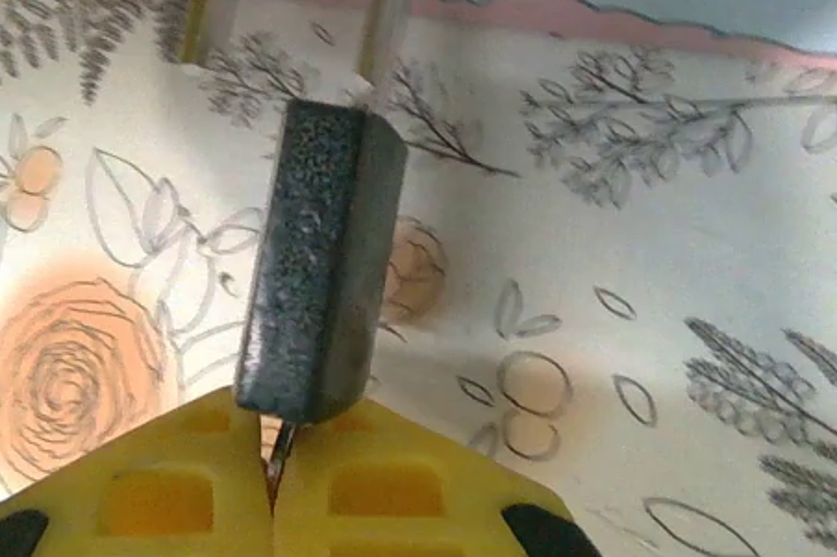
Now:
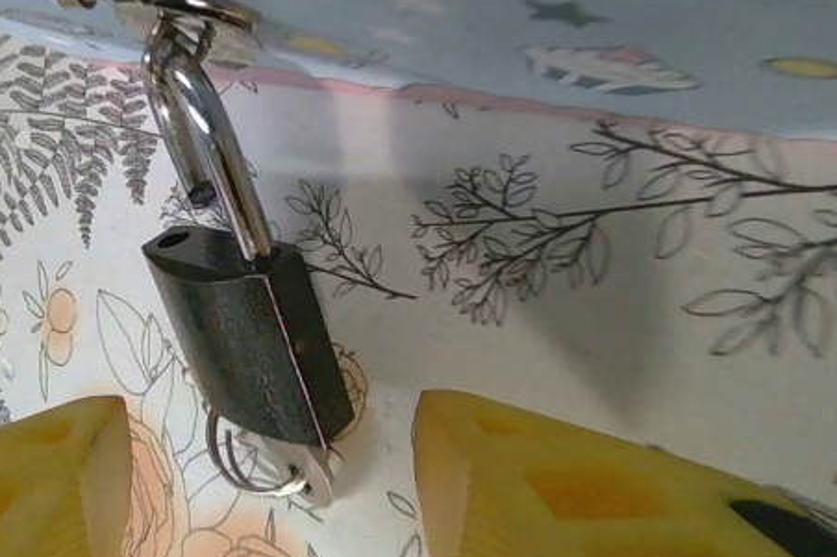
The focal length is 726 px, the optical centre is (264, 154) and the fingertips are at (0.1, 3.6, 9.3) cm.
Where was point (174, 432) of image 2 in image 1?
[176, 309]
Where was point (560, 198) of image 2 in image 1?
[697, 86]
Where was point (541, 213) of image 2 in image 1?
[675, 100]
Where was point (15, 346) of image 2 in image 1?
out of view
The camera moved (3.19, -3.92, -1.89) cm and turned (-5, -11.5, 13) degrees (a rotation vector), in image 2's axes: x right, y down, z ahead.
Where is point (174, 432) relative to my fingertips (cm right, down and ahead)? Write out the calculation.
Same point in image 1: (176, 309)
Lens distortion: small
Corrected for the turn = (176, 309) rotated by (5, 11.5, -13) degrees = (351, 243)
Disparity in y = 243 - 432 = -189 px
Pixels from centre = 243 - 154 = 89 px
Depth = (focal length · move down - pixels from centre · move ahead) / disparity = (726 · (-3.92) - 89 · (-1.89)) / (-189) = (-2845.92 - (-168.21)) / (-189) = -2677.71 / (-189) = 14.2 cm
Right of the camera = (x - centre x) · depth / focal length = (174 - 264) · 14.2 / 726 = -1.8 cm
Down from the camera = (y - centre y) · depth / focal length = (432 - 154) · 14.2 / 726 = 5.4 cm
Offset = (right, down, depth) - fingertips = (-1.8, 5.4, 14.2) - (0.1, 3.6, 9.3) = (-1.9, 1.8, 4.9) cm
Is that point where the fingertips would close? no
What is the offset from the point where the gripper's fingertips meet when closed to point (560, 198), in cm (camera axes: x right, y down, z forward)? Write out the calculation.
Same point in image 1: (697, 86)
Lens distortion: small
Corrected for the turn = (697, 86) rotated by (5, 11.5, -13) degrees = (894, -127)
Disparity in x = 894 - 560 = 334 px
Pixels from centre = 894 - 264 = 630 px
Depth = (focal length · move right - pixels from centre · move ahead) / disparity = (726 · 3.19 - 630 · (-1.89)) / 334 = (2315.94 - (-1190.7)) / 334 = 3506.64 / 334 = 10.5 cm
Right of the camera = (x - centre x) · depth / focal length = (560 - 264) · 10.5 / 726 = 4.3 cm
Down from the camera = (y - centre y) · depth / focal length = (198 - 154) · 10.5 / 726 = 0.6 cm
Offset = (right, down, depth) - fingertips = (4.3, 0.6, 10.5) - (0.1, 3.6, 9.3) = (4.2, -3.0, 1.2) cm
Is that point where the fingertips would close? no
